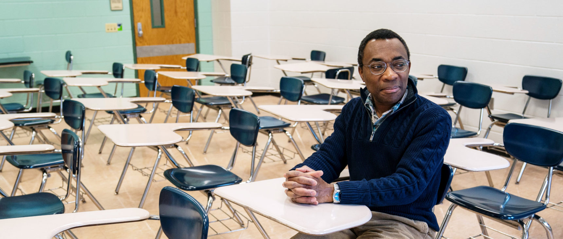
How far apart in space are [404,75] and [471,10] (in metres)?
3.42

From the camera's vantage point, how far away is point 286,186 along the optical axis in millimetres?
1498

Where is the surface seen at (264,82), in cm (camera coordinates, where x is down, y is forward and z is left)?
(-63, 766, 30)

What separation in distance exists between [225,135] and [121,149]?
3.67 feet

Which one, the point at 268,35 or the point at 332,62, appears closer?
the point at 332,62

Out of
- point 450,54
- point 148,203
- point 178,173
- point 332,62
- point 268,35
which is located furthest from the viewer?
point 268,35

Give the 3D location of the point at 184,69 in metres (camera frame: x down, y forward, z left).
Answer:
(-0.83, 7.50, 1.63)

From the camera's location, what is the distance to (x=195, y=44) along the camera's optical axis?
749 cm

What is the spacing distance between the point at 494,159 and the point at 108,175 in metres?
2.92

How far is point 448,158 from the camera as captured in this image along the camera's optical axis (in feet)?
7.17

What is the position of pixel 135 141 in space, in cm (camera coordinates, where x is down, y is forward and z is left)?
(12, 244, 80)

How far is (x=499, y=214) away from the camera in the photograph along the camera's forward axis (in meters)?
1.97

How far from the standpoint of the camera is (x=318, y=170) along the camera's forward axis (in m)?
1.74

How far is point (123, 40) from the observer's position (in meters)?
6.68

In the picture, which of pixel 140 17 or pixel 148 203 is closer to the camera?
pixel 148 203

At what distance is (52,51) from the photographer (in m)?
6.16

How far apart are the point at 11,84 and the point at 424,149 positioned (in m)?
6.25

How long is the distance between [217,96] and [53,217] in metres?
3.22

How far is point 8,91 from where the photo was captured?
422 cm

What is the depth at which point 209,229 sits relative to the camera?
272 centimetres

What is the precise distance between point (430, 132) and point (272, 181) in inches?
23.6

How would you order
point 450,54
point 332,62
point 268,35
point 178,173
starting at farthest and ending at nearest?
point 268,35, point 332,62, point 450,54, point 178,173

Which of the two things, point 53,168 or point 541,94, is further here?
point 541,94
